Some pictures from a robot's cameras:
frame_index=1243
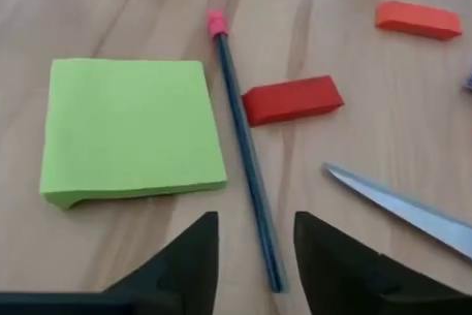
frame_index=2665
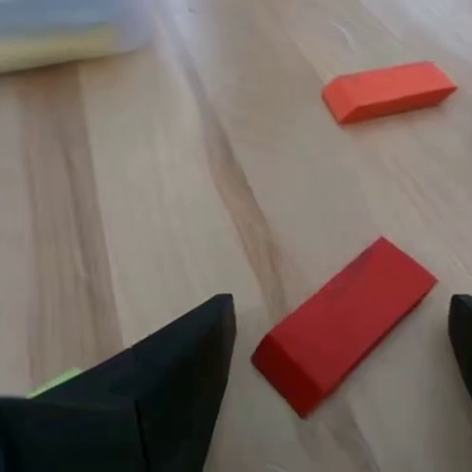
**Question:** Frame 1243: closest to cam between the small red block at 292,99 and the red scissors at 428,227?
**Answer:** The red scissors.

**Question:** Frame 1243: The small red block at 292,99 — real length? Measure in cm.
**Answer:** Roughly 5.0 centimeters.

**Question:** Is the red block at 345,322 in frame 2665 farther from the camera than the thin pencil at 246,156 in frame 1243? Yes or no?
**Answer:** No.

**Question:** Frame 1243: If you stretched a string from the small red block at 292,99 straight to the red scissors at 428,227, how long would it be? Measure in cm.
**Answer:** Roughly 8.5 centimeters.

